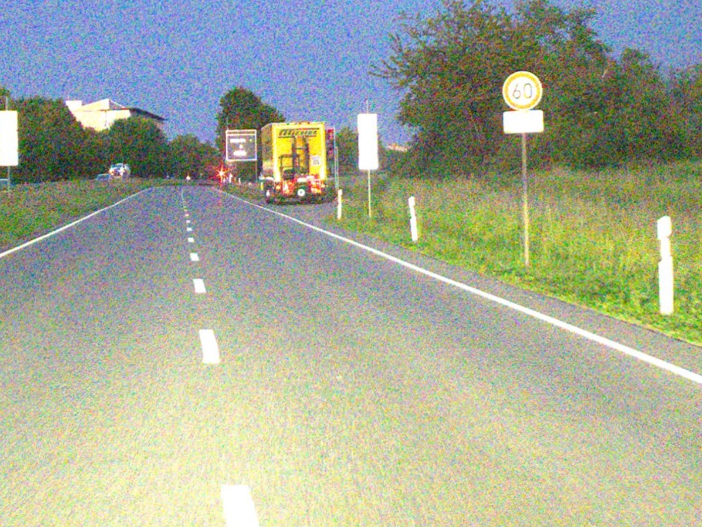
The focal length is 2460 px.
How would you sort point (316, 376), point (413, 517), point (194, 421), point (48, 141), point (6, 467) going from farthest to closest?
point (48, 141), point (316, 376), point (194, 421), point (6, 467), point (413, 517)

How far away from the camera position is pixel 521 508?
11.3 meters

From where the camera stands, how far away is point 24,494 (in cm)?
1161

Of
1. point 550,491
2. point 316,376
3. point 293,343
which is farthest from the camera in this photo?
point 293,343

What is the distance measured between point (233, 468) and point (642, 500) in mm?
2292

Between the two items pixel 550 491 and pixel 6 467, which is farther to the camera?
pixel 6 467

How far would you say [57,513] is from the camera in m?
10.9

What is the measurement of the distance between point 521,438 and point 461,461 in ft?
3.37

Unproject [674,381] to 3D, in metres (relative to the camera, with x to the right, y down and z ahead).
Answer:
(2.36, 0.85, 18.09)

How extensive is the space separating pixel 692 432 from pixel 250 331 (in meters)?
9.29

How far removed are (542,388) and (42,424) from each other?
13.6 feet

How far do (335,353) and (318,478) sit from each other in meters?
8.26

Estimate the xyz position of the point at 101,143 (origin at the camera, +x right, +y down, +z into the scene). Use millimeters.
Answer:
(-7809, -3712, 76950)

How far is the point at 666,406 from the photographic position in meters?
16.2

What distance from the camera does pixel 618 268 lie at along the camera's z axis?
35159 millimetres

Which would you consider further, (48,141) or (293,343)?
(48,141)

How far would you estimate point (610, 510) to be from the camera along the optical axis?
11.3 metres

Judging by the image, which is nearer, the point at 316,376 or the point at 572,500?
the point at 572,500

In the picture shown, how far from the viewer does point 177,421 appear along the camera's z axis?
590 inches

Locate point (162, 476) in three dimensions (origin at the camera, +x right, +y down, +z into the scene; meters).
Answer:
(-0.95, 1.07, 12.45)

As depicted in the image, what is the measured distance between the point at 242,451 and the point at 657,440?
7.96 ft

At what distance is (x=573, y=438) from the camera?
14161 mm

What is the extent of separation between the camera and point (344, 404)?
16.3m
